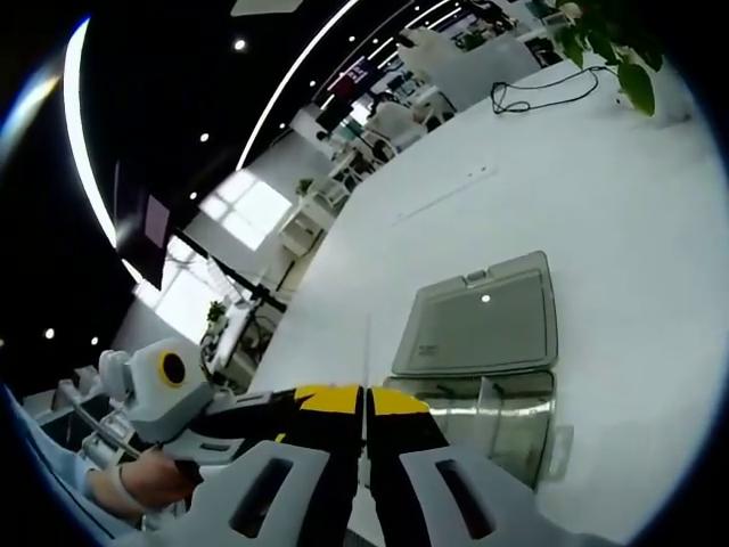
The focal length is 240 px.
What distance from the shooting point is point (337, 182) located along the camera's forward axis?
3.289 meters

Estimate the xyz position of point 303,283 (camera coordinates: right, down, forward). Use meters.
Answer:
(-0.223, 0.017, 0.852)

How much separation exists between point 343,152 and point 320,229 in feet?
5.407

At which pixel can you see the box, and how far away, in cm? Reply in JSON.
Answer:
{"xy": [501, 427], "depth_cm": 14.6}

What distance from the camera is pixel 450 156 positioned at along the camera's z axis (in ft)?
1.830

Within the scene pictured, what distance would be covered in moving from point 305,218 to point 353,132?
197.9cm

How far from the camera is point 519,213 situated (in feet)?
0.881

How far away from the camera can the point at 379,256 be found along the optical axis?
510mm

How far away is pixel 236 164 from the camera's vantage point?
176.02 inches

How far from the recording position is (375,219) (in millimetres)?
682

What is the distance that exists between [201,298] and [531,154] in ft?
16.133

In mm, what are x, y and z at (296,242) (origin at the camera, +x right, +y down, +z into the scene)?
(-1353, -717, 4594)

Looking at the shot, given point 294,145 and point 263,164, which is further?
point 294,145

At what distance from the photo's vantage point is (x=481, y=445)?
14.9 centimetres

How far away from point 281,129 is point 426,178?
5829 mm

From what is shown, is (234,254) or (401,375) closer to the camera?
(401,375)

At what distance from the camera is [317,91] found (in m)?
4.293

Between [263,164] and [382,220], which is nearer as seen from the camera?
[382,220]
